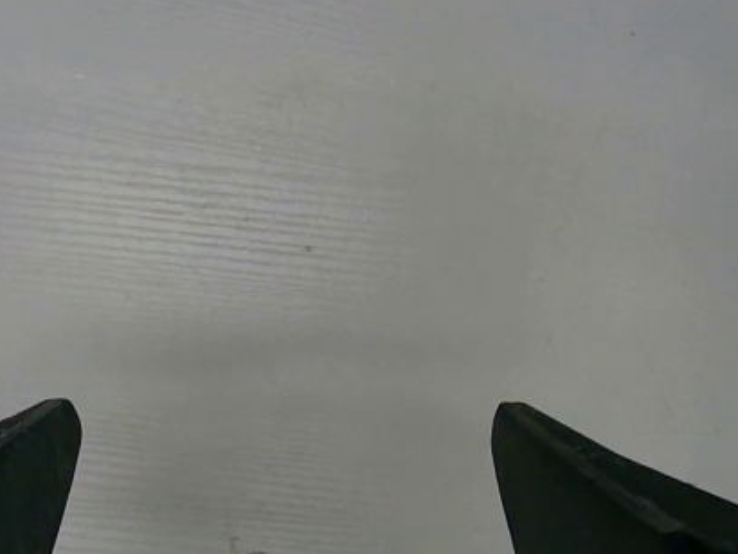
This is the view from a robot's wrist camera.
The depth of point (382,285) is 0.294 meters.
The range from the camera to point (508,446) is 0.140 meters.
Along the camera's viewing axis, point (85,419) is 0.265 meters out.
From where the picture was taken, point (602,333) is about 0.316 meters away.
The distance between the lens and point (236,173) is 0.281 meters.
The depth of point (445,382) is 0.299 meters.
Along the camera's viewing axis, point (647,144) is 0.323 meters out.
